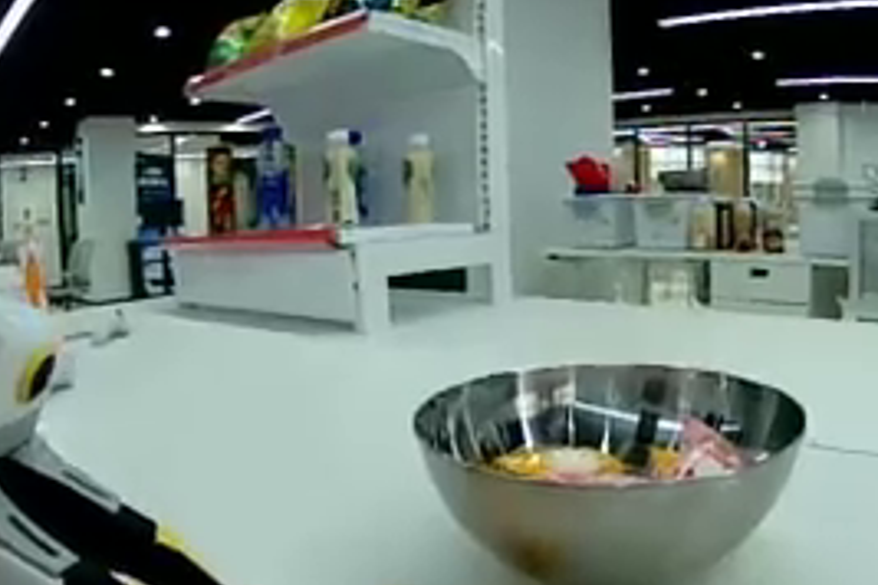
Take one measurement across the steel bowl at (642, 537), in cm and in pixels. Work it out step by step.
True span ~ 15.1 cm
Edges: (435, 479), (784, 479)
Span in the image = 784 - 435 = 349 px
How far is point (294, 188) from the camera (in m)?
1.31
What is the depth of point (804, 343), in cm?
92.1
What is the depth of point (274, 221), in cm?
130.0
